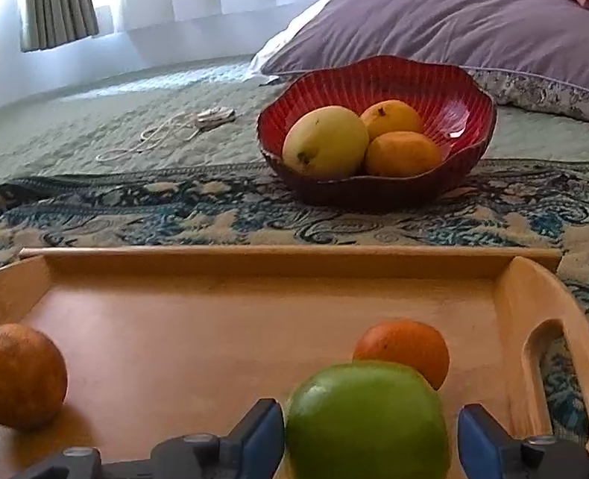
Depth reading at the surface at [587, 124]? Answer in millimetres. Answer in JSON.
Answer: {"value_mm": 662}
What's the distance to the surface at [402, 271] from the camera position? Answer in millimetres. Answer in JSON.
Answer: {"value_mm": 324}
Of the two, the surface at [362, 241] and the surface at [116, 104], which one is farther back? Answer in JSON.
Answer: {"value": "surface at [116, 104]"}
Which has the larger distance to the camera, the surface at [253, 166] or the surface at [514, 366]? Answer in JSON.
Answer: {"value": "surface at [253, 166]"}
